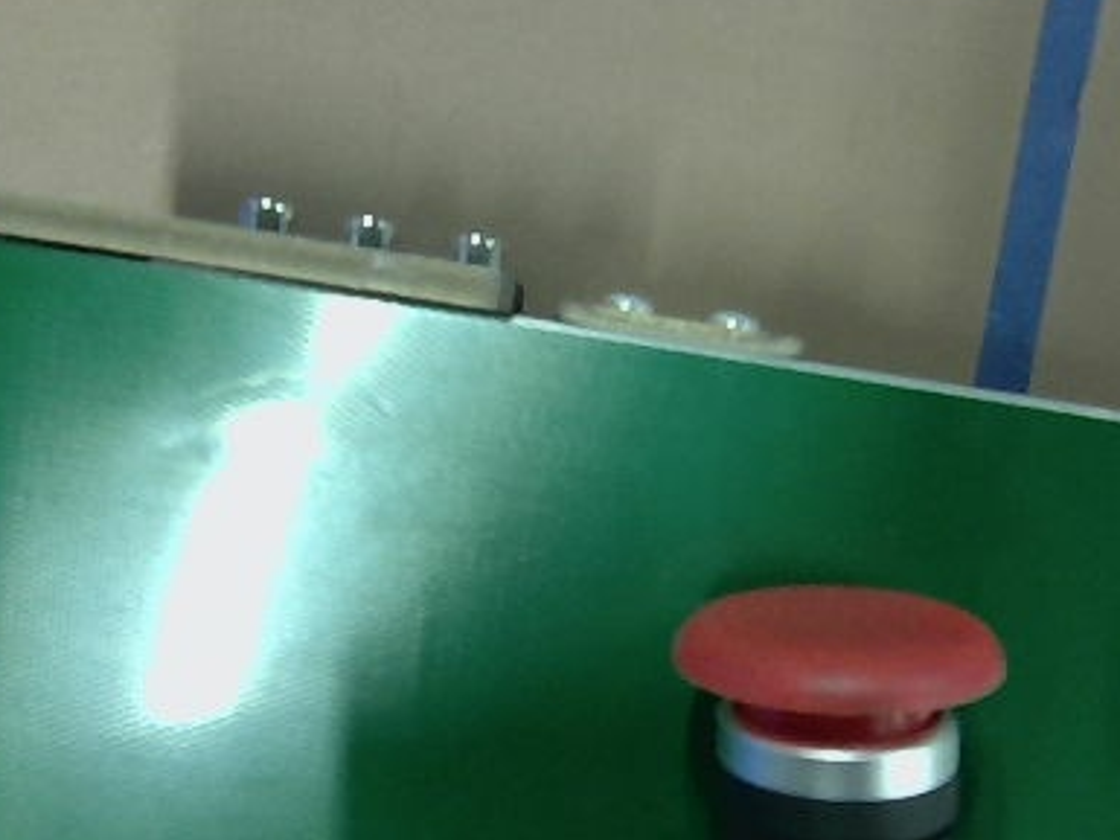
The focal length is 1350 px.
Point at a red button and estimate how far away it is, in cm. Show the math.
Pixel: (885, 661)
Edges: (676, 642), (1003, 670)
Apparent span = sqrt((1003 - 676)**2 + (670 - 642)**2) = 328 px
Physical span ~ 4.3 cm
Depth = focal length * physical span / apparent span = 1350 * 4.3 / 328 = 17.7 cm
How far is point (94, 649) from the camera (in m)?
0.18
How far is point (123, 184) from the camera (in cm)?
24.3
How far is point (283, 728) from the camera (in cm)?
18.6
